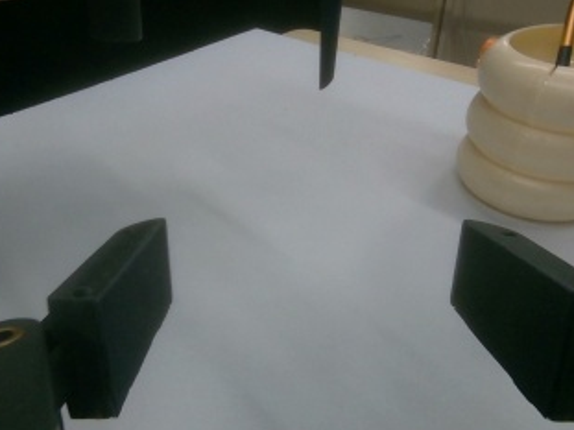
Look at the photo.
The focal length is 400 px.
Tell me the distance from the viewpoint to the spot at (403, 163). (Unit: m)
roughly 0.328 m
Need to know if the spot at (174, 386) is further from the camera than the spot at (270, 106).
no
Compute the depth of the spot at (172, 274) in camera coordinates. (Unit: m)
roughly 0.249 m
